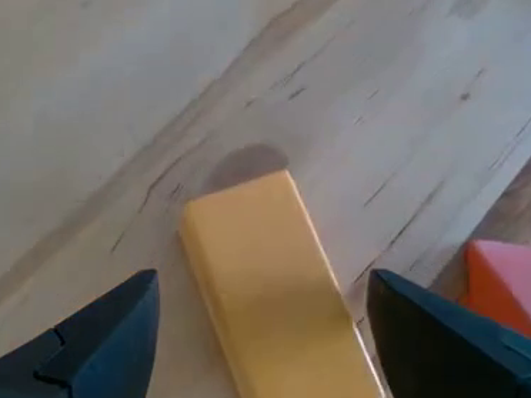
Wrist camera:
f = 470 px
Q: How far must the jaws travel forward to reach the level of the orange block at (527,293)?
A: 1.7 cm
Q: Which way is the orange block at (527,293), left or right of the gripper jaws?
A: right
